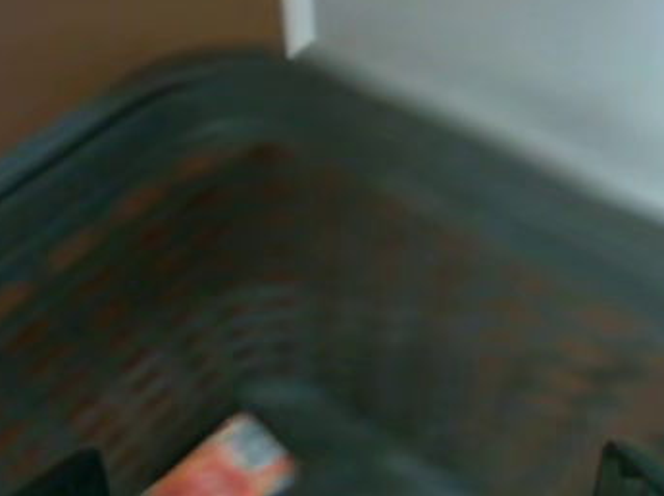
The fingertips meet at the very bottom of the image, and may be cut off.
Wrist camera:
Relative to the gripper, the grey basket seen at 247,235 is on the left.
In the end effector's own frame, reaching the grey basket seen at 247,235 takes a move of 59 mm left, 65 mm down and 237 mm forward.
